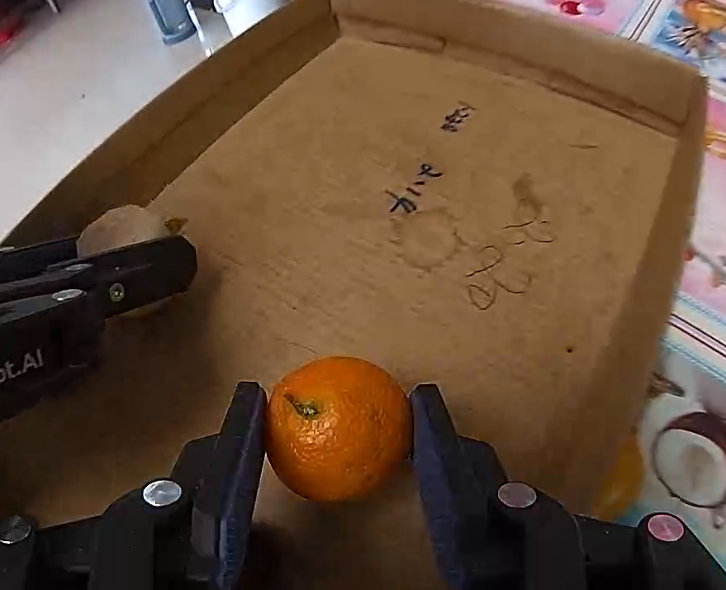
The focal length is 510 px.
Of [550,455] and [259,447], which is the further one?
[550,455]

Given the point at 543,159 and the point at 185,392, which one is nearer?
the point at 185,392

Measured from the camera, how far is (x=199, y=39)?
1.861 m

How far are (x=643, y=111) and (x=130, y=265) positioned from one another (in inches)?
8.42

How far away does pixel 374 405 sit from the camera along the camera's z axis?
111mm

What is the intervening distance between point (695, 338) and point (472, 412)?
0.272ft

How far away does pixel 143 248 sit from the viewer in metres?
0.142

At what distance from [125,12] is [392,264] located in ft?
9.565

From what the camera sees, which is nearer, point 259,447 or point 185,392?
point 259,447

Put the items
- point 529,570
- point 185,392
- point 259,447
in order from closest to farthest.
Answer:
point 529,570 < point 259,447 < point 185,392

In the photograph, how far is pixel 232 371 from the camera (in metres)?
0.161

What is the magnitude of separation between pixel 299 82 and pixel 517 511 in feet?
0.763

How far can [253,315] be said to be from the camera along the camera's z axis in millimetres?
171

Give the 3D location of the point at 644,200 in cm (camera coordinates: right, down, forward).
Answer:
(11.1, -3.5, 17.4)

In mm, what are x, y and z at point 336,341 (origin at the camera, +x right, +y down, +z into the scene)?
(-8, 15, 161)

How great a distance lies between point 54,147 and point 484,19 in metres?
1.944

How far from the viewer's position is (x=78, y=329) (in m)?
0.086

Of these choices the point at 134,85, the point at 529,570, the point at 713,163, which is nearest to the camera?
the point at 529,570

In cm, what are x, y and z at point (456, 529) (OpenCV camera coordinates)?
(1.5, 3.8, 7.5)

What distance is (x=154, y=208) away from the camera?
210mm

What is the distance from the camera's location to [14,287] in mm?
95

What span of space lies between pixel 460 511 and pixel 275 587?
7.5 centimetres

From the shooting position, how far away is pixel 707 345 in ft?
0.468
